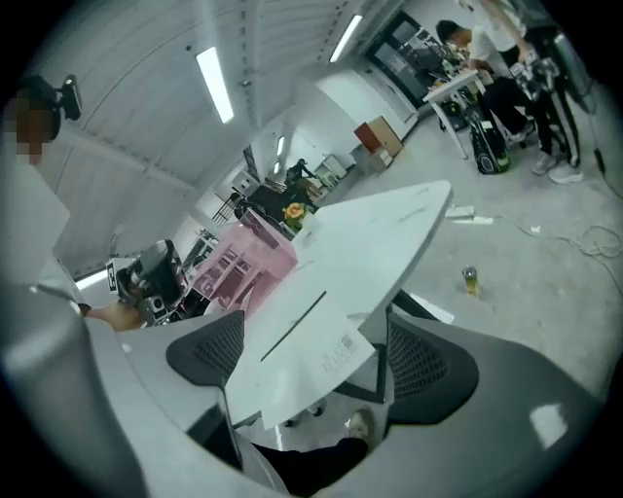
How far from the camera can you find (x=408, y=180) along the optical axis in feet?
5.75

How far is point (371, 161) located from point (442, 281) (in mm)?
2825

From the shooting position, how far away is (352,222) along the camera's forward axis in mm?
370

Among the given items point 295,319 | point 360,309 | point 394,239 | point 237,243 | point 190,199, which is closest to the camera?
point 360,309

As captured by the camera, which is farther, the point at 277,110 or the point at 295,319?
the point at 277,110

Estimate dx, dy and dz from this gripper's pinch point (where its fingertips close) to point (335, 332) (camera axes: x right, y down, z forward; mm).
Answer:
(37, 64, 69)

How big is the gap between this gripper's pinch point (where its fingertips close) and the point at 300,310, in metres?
0.19

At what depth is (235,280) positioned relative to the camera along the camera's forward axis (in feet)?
1.49

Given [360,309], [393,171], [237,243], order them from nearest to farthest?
[360,309]
[237,243]
[393,171]

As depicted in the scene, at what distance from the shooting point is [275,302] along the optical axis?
1.307ft

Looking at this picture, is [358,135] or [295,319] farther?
[358,135]

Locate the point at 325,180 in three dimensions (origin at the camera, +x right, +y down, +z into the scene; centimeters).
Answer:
(37.7, -184.0, 406.0)

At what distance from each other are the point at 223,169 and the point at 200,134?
1.10 meters

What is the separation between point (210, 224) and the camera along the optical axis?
2978 mm

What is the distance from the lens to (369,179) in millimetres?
3063

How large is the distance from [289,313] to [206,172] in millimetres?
3875

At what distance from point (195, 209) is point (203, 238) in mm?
958

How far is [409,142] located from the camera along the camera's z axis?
2598mm

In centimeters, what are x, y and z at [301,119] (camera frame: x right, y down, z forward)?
(-32.4, -355.6, 344.3)

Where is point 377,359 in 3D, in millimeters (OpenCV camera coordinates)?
(365, 656, 664)

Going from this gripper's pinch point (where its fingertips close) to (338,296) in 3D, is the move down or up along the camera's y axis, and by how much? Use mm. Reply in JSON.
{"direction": "down", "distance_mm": 31}

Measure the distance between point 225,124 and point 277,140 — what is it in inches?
114.27

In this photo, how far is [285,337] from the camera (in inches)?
9.72

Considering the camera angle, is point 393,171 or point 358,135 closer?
point 393,171

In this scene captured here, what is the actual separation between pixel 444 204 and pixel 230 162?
12.783 ft

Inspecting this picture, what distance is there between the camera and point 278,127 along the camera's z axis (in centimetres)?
395.1

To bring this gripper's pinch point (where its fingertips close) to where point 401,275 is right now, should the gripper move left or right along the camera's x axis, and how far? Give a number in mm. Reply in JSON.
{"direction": "right", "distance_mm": 114}
